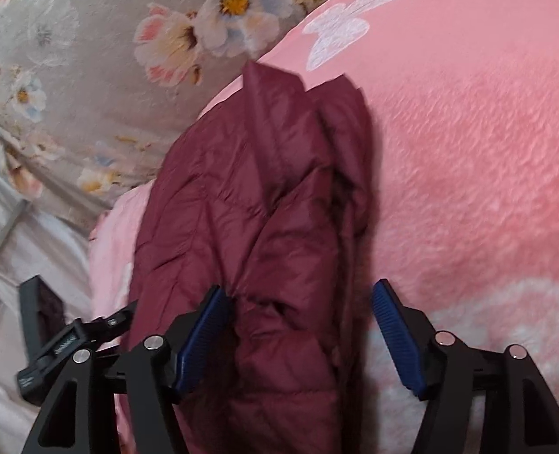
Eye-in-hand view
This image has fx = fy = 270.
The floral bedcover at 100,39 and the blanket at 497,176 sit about 28.0 in from each other.
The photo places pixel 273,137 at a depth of 5.6 in.
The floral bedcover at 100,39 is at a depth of 15.7 in.
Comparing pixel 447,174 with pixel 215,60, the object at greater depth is pixel 215,60.
